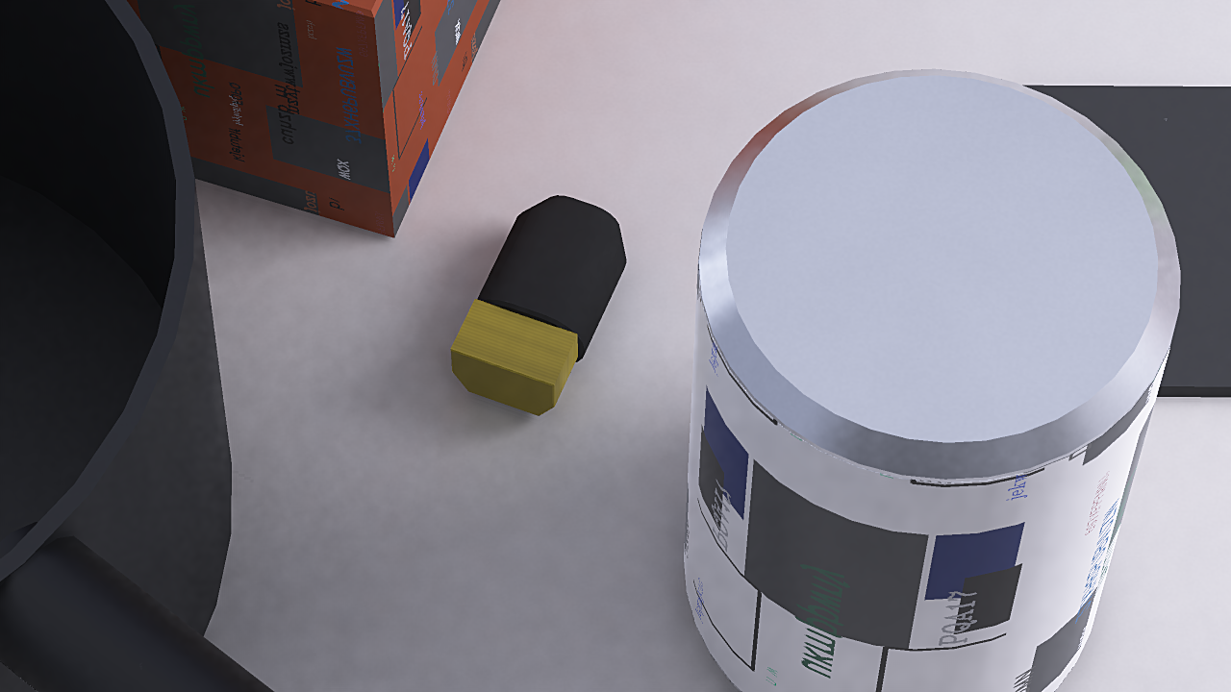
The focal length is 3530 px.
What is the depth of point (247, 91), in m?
0.641
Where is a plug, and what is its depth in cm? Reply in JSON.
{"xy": [540, 304], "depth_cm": 64.3}
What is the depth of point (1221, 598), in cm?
63.2
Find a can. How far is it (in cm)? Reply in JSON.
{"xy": [919, 387], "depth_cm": 52.6}
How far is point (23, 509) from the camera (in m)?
0.635
